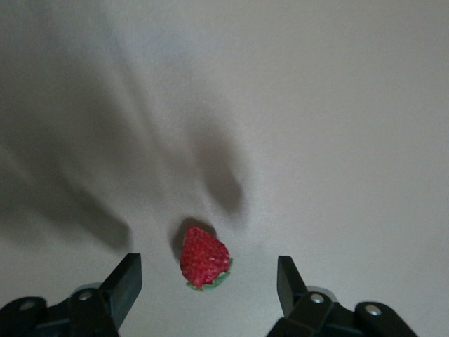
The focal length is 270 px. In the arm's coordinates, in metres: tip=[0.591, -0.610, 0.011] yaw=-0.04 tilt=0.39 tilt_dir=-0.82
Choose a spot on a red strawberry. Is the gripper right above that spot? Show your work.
Red strawberry: at (205, 256)
Where the gripper would land: (209, 274)
Offset right in the picture ≈ -0.003 m
Offset up in the picture ≈ 0.018 m
Picture right, in the arm's axes = (cos(yaw), sin(yaw)) = (cos(-0.04), sin(-0.04)) = (0.999, -0.040)
Picture up, in the arm's axes = (-sin(yaw), cos(yaw)) = (0.040, 0.999)
Move = offset right * picture right + offset up * picture up = -0.003 * (0.999, -0.040) + 0.018 * (0.040, 0.999) = (-0.002, 0.018) m
New position = tip + move = (0.591, -0.610) + (-0.002, 0.018) = (0.589, -0.592) m
Distance to move = sqrt((-0.002)^2 + 0.018^2) = 0.018 m
Lined up (within 0.02 m)? 0.018 < 0.02, so yes
